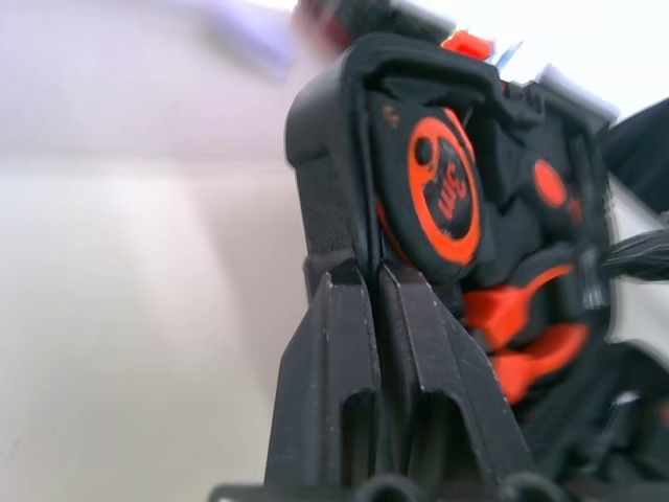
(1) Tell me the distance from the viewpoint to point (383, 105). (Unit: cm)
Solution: Somewhere near 11.5 centimeters.
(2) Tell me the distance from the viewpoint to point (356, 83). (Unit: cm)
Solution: Somewhere near 10.8 centimeters.
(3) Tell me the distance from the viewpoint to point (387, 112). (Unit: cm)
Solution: Somewhere near 11.5 centimeters.
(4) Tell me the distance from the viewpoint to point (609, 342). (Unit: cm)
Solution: Somewhere near 20.0 centimeters.
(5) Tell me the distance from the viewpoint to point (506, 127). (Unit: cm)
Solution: Somewhere near 16.9 centimeters.
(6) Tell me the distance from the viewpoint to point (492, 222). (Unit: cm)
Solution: Somewhere near 15.6 centimeters.
